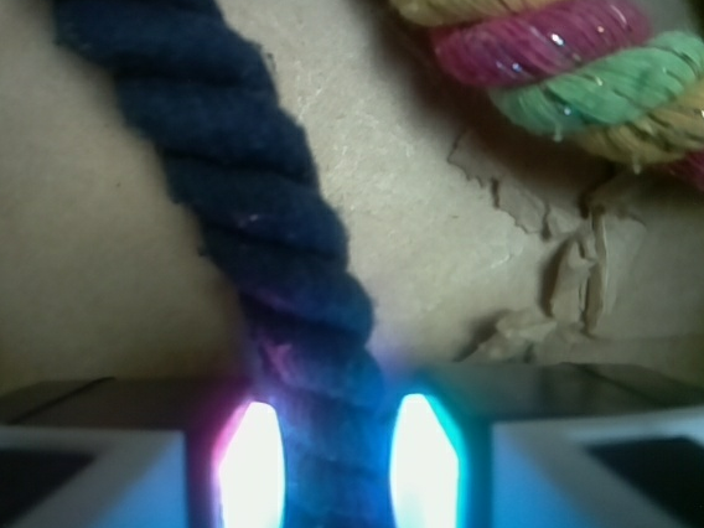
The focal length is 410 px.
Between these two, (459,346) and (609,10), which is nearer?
(609,10)

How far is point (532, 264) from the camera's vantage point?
0.07m

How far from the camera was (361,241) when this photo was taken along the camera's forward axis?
0.217 feet

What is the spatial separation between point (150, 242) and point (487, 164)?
0.06 metres

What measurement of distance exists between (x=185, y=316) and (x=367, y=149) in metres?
0.04

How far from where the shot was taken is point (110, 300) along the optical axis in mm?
57

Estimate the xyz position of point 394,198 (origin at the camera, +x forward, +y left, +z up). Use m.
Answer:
(0.067, -0.007, 0.011)

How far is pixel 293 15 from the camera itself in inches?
2.39

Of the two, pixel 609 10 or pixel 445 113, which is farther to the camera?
pixel 445 113

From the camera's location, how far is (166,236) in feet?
0.19

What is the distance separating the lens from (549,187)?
7.1cm

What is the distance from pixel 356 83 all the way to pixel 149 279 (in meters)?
0.04

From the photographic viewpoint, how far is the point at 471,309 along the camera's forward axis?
2.81 inches

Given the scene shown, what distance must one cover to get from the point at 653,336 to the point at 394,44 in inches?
2.81

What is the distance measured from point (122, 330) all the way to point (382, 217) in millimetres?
44

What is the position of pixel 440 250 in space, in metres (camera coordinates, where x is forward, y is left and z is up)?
(0.070, -0.015, 0.002)

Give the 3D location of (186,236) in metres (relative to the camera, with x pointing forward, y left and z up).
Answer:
(0.059, 0.025, 0.004)

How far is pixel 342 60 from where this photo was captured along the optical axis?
0.06 meters

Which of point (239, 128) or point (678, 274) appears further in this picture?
point (678, 274)

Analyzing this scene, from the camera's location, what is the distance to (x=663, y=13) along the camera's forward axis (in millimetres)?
76
